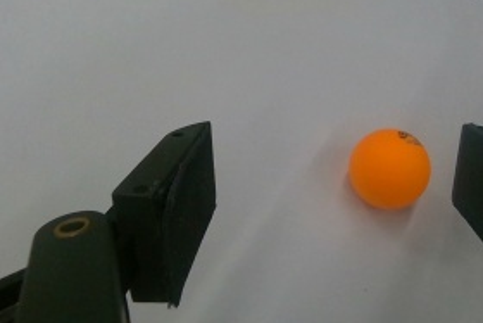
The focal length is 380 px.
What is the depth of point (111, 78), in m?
0.206
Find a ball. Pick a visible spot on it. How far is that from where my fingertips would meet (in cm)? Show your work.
Where the fingertips would meet: pixel (330, 150), depth ≈ 11.2 cm
Ball: pixel (392, 170), depth ≈ 17.3 cm
Ahead = object depth − fingertip depth = 17.3 − 11.2 = 6.1 cm
Right of the fingertips ≈ 3.4 cm
Down from the fingertips ≈ 1.0 cm
Straight-line distance = √(ahead² + right² + down²) = √(6.1² + 3.4² + 1.0²) = 7.1 cm
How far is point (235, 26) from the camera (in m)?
0.244
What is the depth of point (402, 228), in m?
0.196
